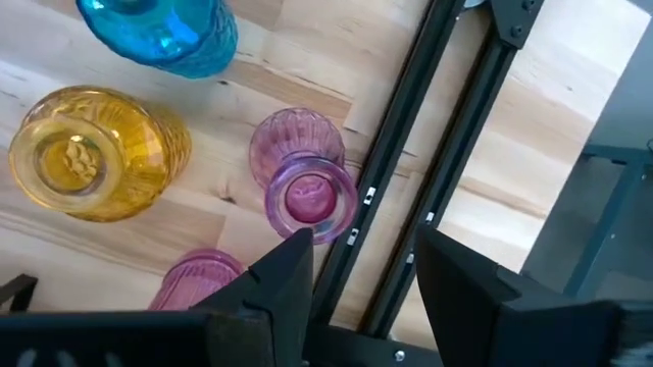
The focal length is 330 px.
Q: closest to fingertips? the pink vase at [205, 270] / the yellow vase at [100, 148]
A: the yellow vase
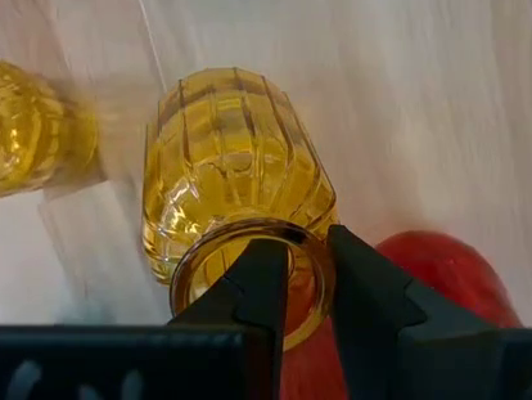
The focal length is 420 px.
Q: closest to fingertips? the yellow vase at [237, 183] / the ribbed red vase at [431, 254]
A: the yellow vase
